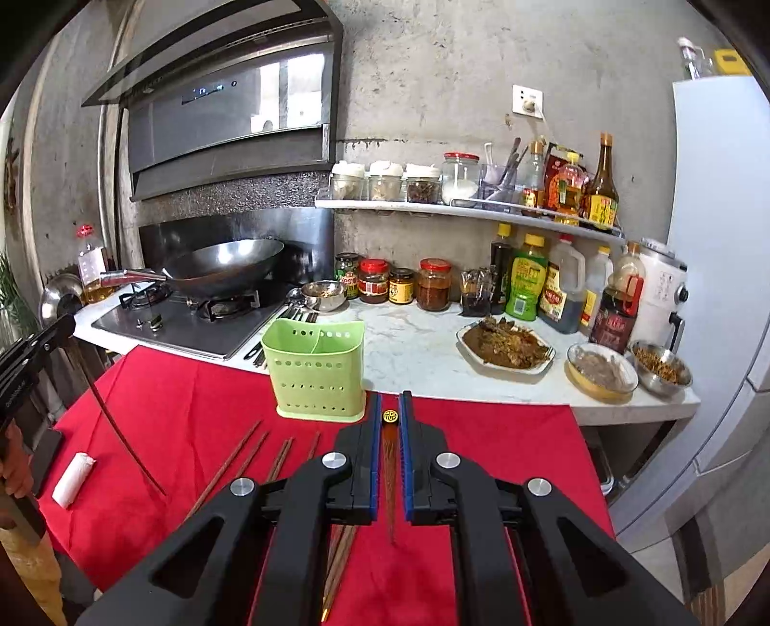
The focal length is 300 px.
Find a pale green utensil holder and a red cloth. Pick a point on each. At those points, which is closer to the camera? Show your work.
Pale green utensil holder: pixel (315, 369), depth ≈ 39.5 cm
Red cloth: pixel (193, 400), depth ≈ 44.5 cm
Comparison: 39.5 < 44.5
Answer: pale green utensil holder
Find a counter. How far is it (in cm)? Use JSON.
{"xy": [414, 346], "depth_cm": 64.9}
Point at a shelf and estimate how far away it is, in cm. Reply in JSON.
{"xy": [462, 208], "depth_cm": 62.6}
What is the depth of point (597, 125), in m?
0.537
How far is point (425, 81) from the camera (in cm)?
58.2
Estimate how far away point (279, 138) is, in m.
0.677
